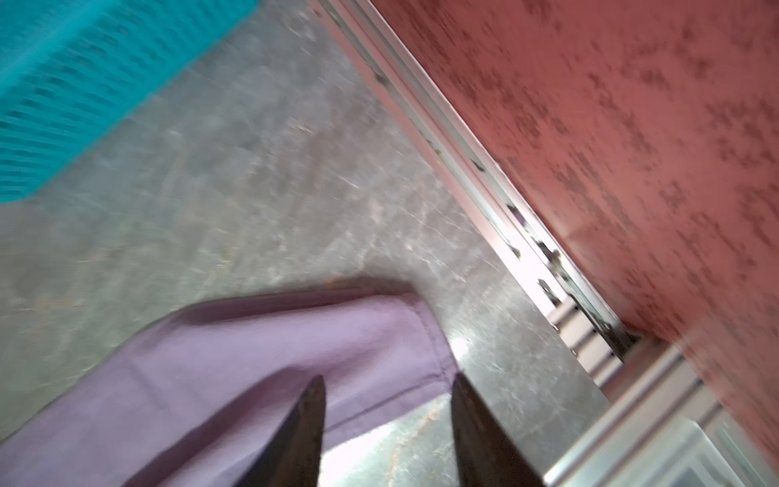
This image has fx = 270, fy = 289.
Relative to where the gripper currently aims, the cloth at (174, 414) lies 193 mm to the left and 157 mm down.
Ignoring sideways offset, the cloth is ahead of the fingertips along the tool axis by 92 mm.
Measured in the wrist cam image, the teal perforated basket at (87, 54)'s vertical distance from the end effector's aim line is 109 mm up.
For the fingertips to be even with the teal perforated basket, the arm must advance 146 mm.
